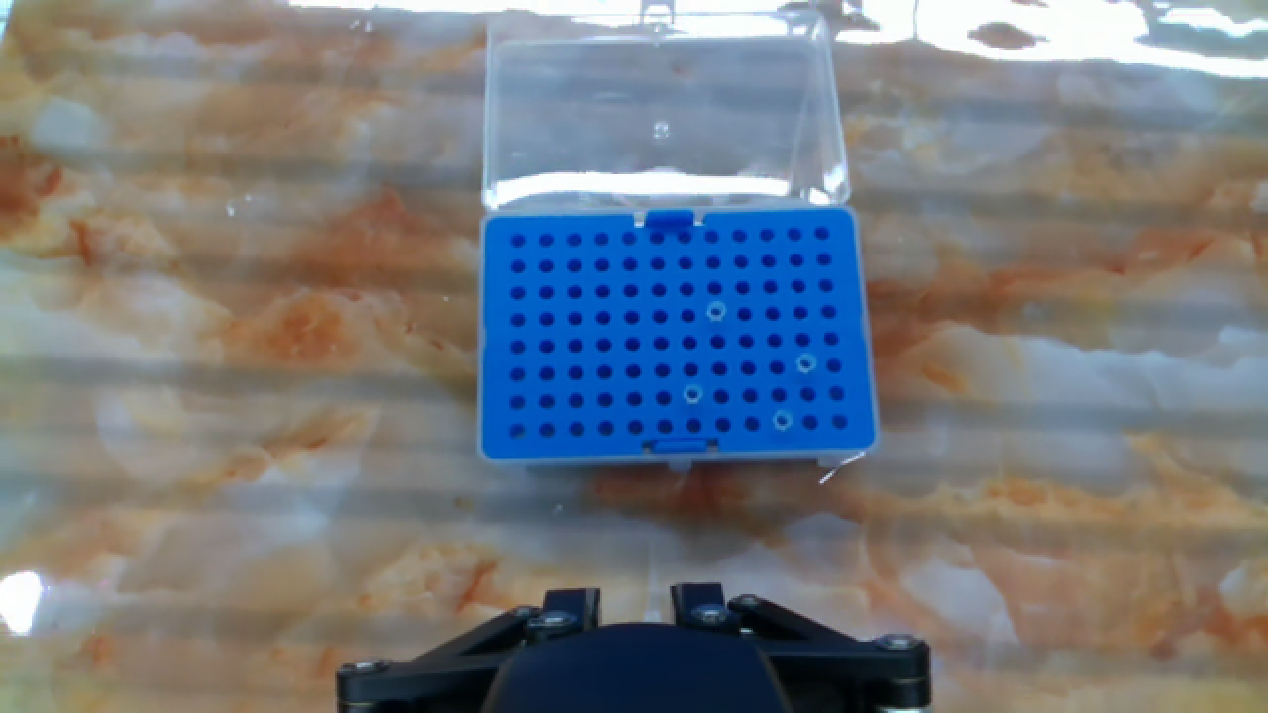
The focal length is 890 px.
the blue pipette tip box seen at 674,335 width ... 8.2 cm.
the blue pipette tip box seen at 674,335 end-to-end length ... 12.2 cm.
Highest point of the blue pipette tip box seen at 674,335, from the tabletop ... 3.6 cm.
